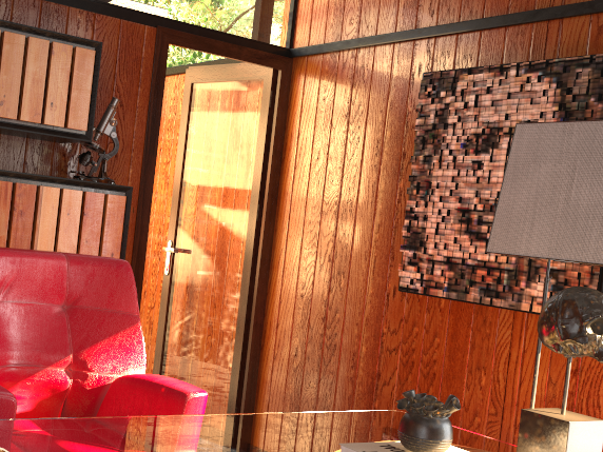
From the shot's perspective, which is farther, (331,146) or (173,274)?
(173,274)

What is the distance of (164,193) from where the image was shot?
5.39 metres

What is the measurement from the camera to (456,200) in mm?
3516

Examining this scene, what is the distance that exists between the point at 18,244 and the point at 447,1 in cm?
191

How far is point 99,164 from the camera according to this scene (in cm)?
372

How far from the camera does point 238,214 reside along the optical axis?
4634 mm

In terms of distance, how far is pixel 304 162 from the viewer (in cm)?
438

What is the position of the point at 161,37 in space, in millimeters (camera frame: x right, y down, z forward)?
(-612, -826, 4079)

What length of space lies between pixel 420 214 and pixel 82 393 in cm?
157

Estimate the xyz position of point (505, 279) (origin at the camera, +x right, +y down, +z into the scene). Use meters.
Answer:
(0.71, 0.19, 3.31)

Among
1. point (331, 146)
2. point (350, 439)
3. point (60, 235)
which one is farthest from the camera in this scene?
point (331, 146)

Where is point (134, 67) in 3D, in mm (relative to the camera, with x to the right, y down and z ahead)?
(-722, -684, 4016)

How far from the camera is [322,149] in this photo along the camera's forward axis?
4.29m

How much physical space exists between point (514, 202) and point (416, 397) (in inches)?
18.2

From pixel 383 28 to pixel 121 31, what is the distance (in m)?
1.12

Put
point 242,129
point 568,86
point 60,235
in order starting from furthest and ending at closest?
point 242,129, point 60,235, point 568,86

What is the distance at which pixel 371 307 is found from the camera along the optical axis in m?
3.93

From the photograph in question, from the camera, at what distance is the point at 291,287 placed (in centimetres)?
437

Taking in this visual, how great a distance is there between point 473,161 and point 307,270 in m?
1.10

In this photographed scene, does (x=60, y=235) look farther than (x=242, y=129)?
No

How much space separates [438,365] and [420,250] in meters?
0.44

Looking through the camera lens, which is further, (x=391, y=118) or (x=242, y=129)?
(x=242, y=129)

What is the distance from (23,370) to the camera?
2.65m
